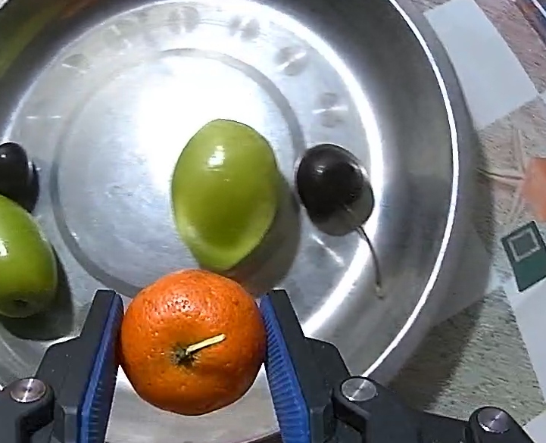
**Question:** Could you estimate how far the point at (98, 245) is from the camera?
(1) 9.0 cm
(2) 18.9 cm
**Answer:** (2)

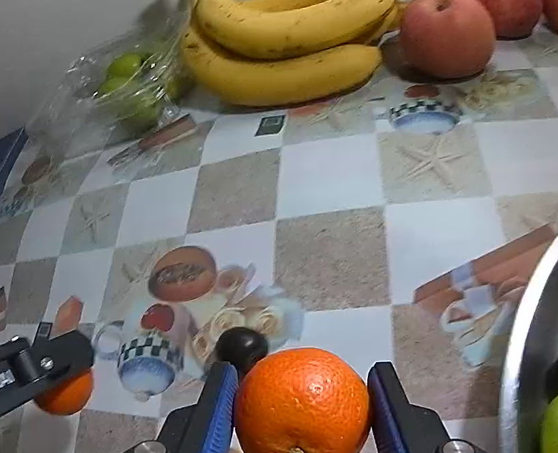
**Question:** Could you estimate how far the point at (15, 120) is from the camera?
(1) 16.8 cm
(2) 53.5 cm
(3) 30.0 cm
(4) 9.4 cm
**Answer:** (2)

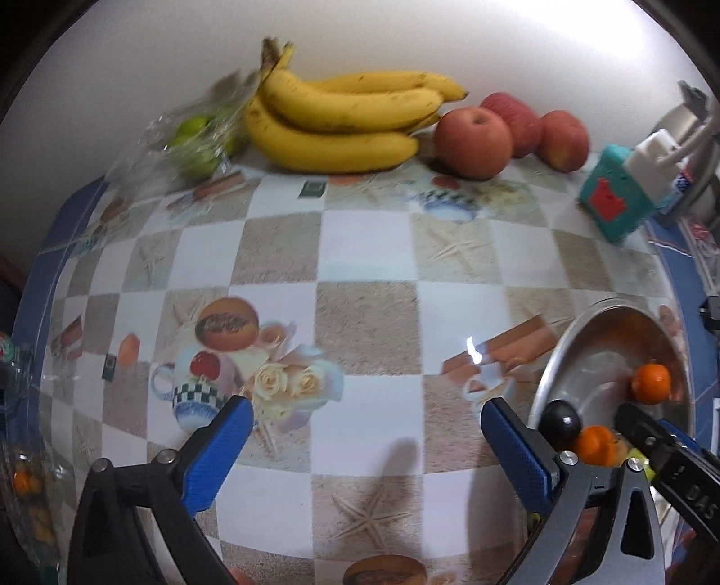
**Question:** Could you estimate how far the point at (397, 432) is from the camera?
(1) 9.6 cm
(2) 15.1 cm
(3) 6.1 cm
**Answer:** (2)

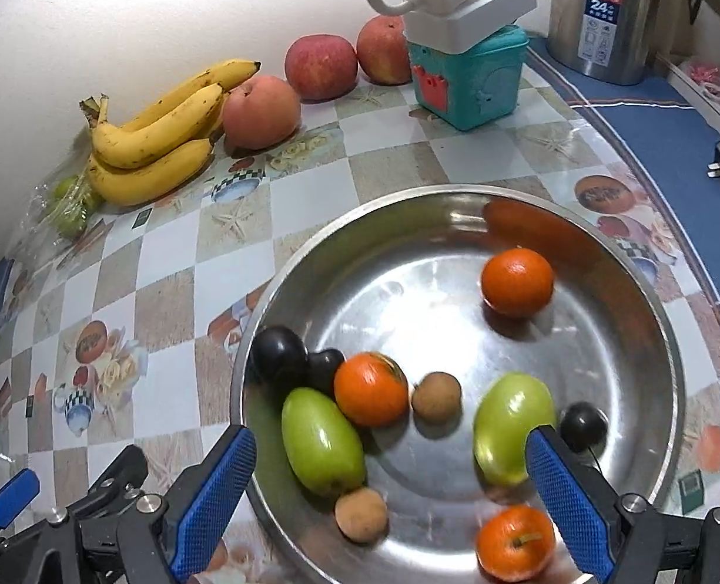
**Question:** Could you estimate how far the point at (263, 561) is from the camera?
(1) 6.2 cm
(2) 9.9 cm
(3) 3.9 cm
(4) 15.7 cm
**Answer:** (4)

